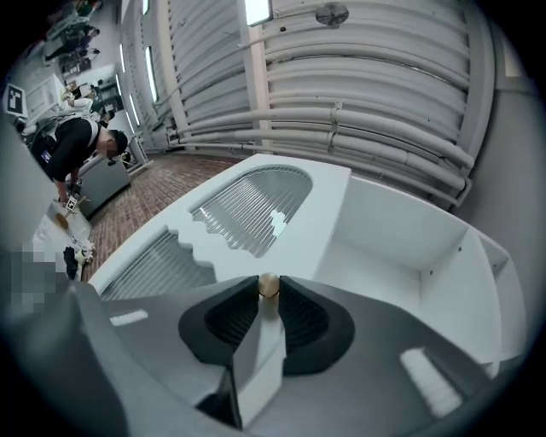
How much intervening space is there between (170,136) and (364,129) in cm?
301.8

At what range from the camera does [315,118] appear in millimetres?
684

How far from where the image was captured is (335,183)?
0.792 ft

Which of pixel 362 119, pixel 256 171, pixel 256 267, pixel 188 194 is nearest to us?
pixel 256 267

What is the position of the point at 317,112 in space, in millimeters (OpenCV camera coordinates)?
(286, -645, 650)

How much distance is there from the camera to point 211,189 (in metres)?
0.267

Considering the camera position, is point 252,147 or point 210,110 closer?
point 252,147

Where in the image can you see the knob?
[269,286]

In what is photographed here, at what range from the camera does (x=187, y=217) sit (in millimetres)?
204

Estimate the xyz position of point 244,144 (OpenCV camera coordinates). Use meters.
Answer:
(-0.261, -0.684, 1.133)

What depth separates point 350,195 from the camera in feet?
1.007

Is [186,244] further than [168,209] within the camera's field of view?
No

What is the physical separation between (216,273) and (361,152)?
92.7 cm

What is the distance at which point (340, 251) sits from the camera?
38.6 cm

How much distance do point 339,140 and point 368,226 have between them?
634 mm

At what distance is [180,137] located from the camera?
170.0 cm

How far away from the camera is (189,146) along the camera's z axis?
61.95 inches

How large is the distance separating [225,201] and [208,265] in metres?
0.145
